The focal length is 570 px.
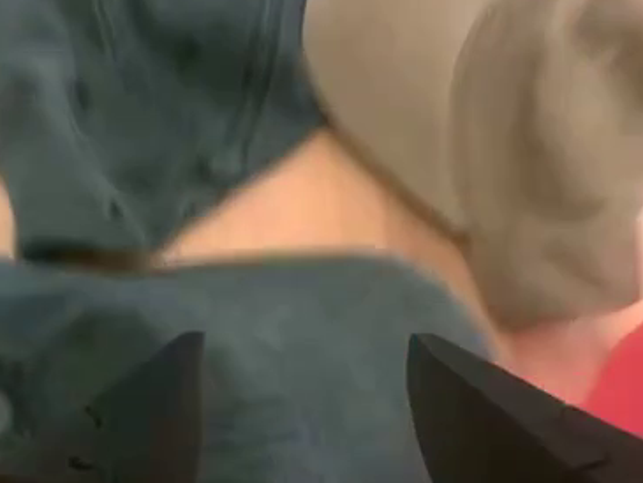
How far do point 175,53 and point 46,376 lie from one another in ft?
0.536

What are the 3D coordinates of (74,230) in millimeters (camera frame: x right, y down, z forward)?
(-83, -4, 185)

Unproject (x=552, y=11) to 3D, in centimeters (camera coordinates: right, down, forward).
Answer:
(8.9, -9.0, 23.7)

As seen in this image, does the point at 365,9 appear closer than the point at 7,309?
No

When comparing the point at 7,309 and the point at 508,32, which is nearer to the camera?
the point at 7,309

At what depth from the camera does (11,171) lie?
187mm

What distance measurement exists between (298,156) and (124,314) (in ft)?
0.445

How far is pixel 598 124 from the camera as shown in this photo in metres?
0.235

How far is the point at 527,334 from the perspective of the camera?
253 mm

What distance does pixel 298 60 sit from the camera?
0.278 m

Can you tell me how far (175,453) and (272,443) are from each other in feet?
0.395

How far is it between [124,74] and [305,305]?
0.132m

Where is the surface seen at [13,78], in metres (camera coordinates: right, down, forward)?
(-0.111, -0.059, 0.196)

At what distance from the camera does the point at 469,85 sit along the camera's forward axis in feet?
0.827

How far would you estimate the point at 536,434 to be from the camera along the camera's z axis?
0.070m

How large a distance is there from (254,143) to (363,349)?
10.8cm

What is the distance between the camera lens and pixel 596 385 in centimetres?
24.5

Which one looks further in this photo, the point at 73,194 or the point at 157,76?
the point at 157,76

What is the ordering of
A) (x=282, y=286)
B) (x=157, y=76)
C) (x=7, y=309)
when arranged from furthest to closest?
(x=157, y=76), (x=282, y=286), (x=7, y=309)

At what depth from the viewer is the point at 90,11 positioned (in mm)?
240

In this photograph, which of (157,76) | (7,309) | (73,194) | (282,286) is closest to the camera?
(7,309)

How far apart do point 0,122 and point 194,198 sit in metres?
0.081

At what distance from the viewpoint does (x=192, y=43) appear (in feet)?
0.850
